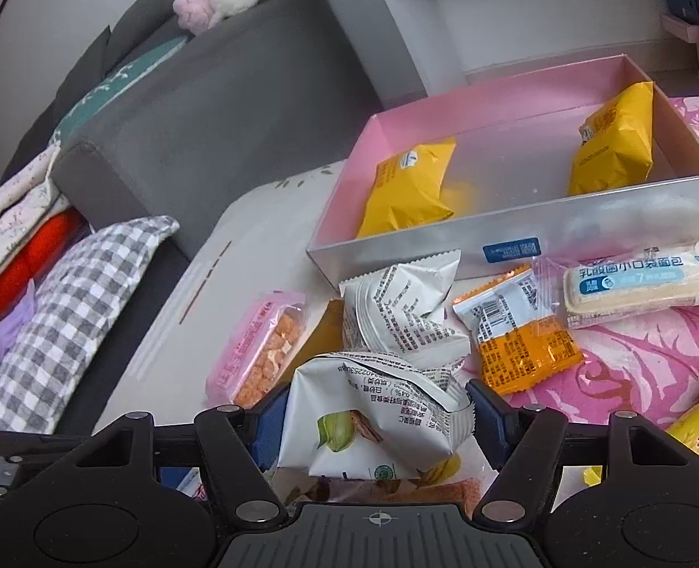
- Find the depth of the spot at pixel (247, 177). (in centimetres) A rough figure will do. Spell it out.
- Sixty-six centimetres
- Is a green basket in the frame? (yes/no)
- No
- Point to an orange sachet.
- (527, 349)
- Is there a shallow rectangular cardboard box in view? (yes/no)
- Yes
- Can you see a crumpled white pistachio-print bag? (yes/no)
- Yes
